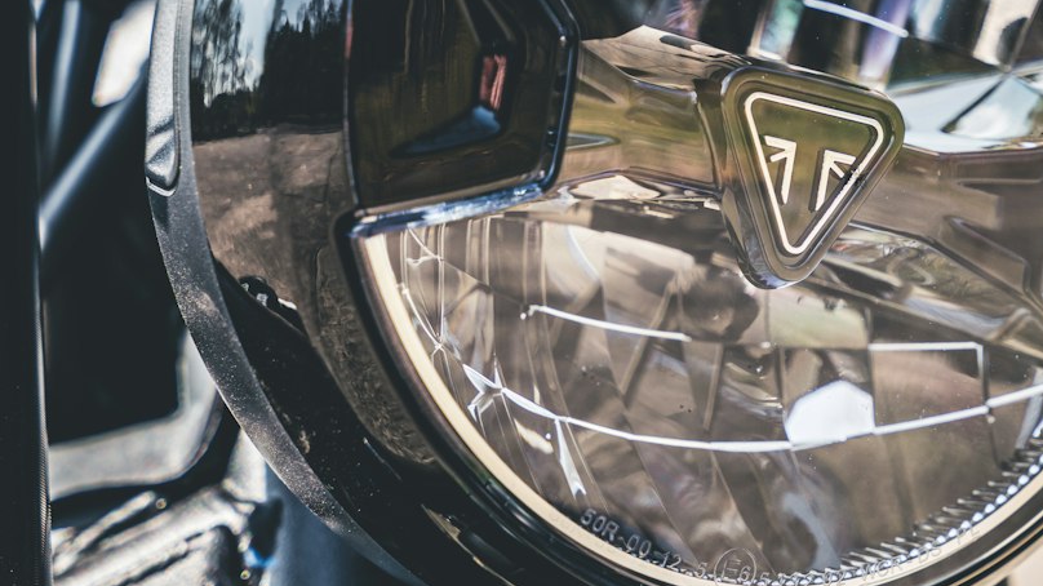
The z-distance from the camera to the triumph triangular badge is 45.8 cm.
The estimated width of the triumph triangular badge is 3.2 cm.
